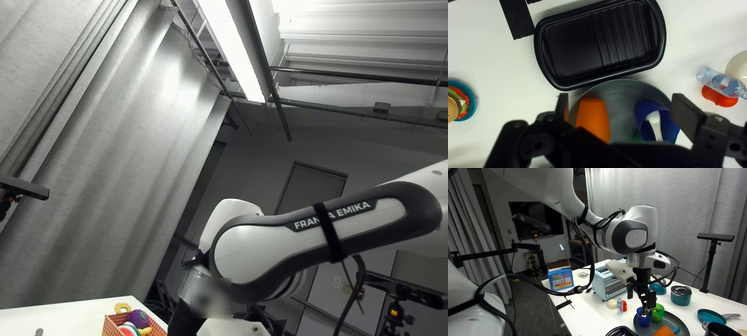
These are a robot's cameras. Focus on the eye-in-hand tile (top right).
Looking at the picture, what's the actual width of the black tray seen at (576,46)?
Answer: ~15.2 cm.
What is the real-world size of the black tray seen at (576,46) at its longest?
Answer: ~25.5 cm.
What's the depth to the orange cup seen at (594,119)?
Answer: ~37.3 cm.
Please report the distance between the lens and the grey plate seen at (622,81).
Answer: ~39.2 cm.
